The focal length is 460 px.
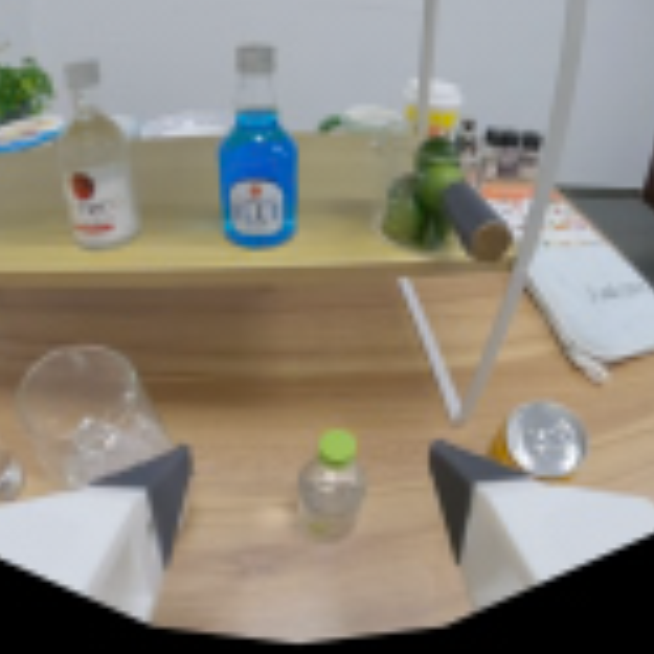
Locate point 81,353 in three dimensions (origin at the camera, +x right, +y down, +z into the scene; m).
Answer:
(-0.118, 0.018, 0.201)

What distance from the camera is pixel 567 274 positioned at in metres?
0.464

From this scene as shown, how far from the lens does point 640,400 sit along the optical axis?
35.3 cm

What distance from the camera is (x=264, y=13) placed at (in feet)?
5.064

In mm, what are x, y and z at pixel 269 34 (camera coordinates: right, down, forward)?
(-231, -1207, 1611)

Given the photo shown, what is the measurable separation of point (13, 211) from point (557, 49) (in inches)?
94.50

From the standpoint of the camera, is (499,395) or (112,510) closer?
(112,510)

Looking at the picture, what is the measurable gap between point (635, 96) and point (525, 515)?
288.4 centimetres

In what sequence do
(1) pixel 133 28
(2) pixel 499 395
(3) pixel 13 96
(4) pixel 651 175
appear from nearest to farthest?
(2) pixel 499 395
(3) pixel 13 96
(1) pixel 133 28
(4) pixel 651 175

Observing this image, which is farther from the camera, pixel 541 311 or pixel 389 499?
pixel 541 311

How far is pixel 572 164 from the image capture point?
221.9 cm

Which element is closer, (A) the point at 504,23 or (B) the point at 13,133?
(B) the point at 13,133

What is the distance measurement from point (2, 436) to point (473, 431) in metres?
0.371

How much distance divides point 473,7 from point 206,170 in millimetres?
1976

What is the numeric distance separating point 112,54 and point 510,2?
184.3 cm

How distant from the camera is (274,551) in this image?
0.869 feet

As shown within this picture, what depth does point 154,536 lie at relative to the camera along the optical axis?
100 mm

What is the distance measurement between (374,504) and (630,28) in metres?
2.717

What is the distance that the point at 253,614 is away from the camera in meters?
0.231

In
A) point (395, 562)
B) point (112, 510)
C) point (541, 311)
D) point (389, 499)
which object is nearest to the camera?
point (112, 510)

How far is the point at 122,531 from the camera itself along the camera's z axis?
0.082 meters

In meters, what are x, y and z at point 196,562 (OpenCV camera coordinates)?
(-0.077, 0.154, 0.253)

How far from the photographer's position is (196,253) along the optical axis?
225 millimetres
